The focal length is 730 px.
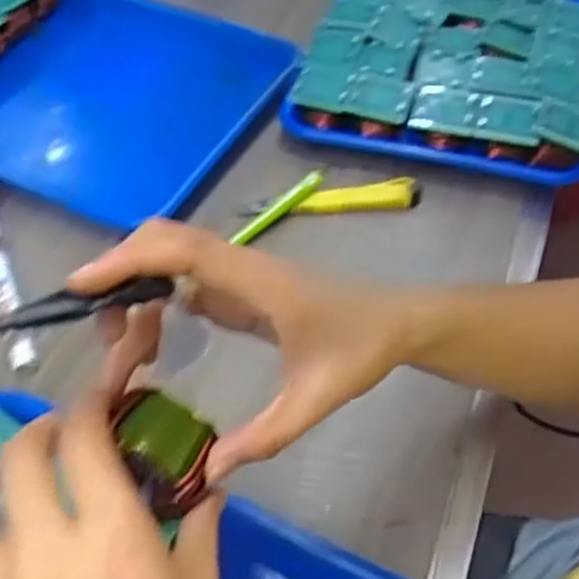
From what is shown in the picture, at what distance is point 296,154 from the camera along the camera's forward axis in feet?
1.996

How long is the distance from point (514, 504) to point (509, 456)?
0.052 metres

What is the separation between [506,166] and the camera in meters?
0.553

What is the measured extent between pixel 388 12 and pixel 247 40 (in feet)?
0.449

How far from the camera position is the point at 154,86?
2.327 feet

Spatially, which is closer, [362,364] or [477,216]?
[362,364]

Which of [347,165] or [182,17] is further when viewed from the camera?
[182,17]

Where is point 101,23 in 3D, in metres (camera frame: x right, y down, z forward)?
(-0.184, -0.261, 0.717)

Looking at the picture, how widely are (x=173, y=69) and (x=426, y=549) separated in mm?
490

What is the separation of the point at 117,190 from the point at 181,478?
46.5 centimetres

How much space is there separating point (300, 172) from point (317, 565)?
0.336 m

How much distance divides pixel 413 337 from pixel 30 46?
57.5 cm

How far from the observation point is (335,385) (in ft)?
0.932

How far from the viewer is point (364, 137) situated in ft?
1.892

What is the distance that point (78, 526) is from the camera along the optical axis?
0.727 ft

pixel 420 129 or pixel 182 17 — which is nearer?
pixel 420 129

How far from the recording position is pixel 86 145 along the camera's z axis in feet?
2.240

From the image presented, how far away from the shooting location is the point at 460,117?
0.549 m

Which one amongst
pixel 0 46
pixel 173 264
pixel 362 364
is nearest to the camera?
pixel 173 264

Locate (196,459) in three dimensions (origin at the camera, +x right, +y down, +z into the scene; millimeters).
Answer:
(-34, 62, 275)

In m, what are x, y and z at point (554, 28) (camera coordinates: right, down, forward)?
(0.226, -0.223, 0.608)

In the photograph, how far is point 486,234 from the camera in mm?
552

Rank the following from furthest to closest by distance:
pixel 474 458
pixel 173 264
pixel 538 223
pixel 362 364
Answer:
pixel 538 223 → pixel 474 458 → pixel 362 364 → pixel 173 264
